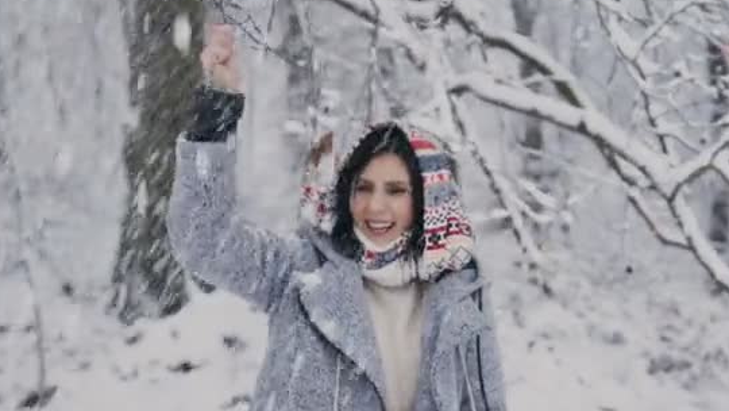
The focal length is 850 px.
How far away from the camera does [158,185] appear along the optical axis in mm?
6306

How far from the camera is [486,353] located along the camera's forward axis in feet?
7.60

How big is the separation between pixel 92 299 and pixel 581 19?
6405 millimetres

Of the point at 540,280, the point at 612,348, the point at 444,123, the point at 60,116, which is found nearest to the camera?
the point at 444,123

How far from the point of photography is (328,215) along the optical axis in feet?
7.77

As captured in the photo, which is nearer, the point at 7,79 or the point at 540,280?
the point at 540,280

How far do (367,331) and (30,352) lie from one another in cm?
536

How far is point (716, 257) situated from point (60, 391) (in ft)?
14.4

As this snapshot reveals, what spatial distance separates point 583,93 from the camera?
206 inches

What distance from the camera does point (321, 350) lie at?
2.13 m

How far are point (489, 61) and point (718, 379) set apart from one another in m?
3.70

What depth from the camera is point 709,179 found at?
36.3 ft

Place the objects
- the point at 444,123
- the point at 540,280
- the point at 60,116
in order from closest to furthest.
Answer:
1. the point at 444,123
2. the point at 540,280
3. the point at 60,116

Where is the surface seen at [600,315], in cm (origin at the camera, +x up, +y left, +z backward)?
(-112, -240, -861)

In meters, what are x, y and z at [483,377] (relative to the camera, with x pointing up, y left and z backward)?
(-0.47, -0.33, -2.31)

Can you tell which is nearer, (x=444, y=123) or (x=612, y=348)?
(x=444, y=123)

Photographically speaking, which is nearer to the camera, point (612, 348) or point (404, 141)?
point (404, 141)

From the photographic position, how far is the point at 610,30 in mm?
5176

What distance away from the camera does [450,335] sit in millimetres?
2206

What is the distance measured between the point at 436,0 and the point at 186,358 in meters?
3.02

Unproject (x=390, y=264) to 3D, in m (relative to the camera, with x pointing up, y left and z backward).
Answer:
(-0.16, -0.07, -2.27)

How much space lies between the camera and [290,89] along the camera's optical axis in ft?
37.5

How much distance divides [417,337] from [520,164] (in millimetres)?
10801
